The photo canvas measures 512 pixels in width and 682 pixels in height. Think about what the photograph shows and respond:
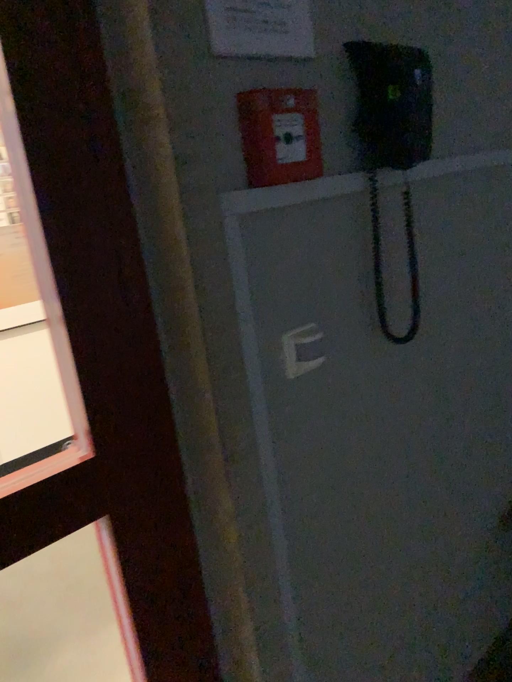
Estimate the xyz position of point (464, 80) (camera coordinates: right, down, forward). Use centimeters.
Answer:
(48, -59, 131)

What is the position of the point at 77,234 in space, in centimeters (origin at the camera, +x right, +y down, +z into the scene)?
(-23, -13, 74)

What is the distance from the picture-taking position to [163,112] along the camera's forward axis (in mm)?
734

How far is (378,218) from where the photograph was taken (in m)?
1.09

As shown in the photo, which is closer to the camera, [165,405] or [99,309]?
[99,309]

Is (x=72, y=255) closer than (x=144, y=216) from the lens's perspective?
Yes

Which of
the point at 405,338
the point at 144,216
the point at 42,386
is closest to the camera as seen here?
the point at 144,216

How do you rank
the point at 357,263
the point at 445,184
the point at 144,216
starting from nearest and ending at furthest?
1. the point at 144,216
2. the point at 357,263
3. the point at 445,184

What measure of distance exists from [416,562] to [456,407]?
382 mm

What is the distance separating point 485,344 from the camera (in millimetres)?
1447

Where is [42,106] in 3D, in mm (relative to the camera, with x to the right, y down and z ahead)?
(-260, -278, 693)

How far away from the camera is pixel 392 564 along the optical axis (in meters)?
1.27

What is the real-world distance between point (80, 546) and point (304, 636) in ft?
5.54

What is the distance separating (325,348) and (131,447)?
1.30ft

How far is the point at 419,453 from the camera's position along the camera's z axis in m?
1.30

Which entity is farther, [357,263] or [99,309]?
[357,263]

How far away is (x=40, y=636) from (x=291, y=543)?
1.47m

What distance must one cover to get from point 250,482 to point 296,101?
600 millimetres

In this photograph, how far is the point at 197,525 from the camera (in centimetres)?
91

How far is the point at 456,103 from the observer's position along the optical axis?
4.28 ft

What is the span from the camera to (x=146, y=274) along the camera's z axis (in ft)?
2.66

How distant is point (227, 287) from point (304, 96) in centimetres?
34

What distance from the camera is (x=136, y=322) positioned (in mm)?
807
